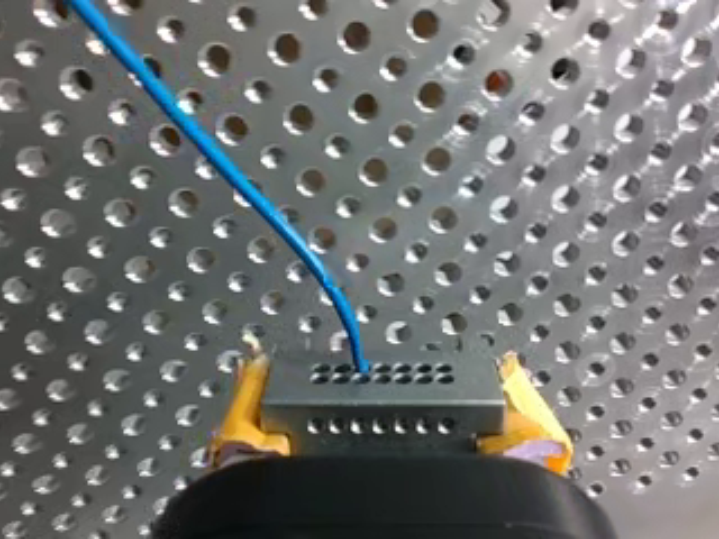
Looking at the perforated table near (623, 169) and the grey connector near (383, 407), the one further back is the perforated table.
